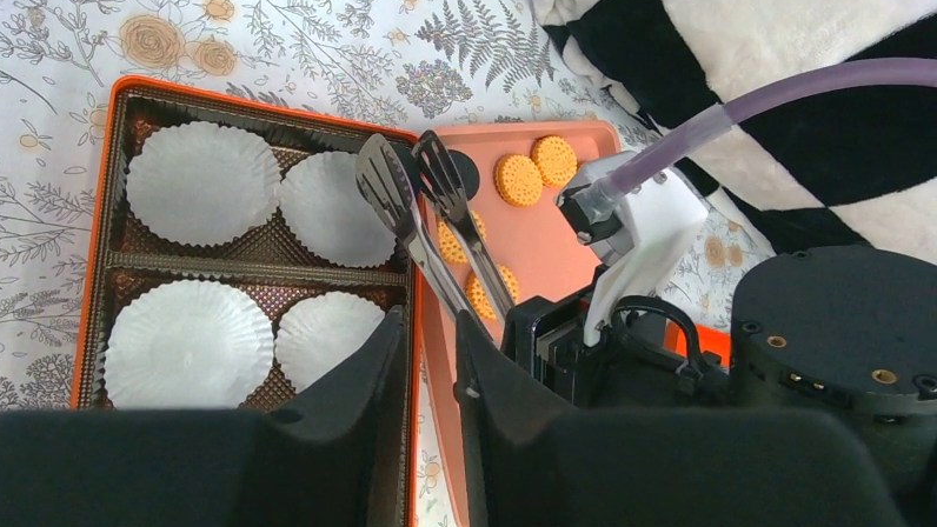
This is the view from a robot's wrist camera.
(1) Should the hand be moved left or right to match up with the golden cookie near (516, 172)?
Solution: right
(2) Which way to the pink tray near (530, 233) from the tool tip, left or right?
Solution: right
(3) By how much should the gripper move forward to bring its tips level with the golden cookie near (516, 172)?
Solution: 10.2 inches
(4) how far forward along the gripper's axis is the pink tray relative to the finger tips
Solution: 9.0 inches
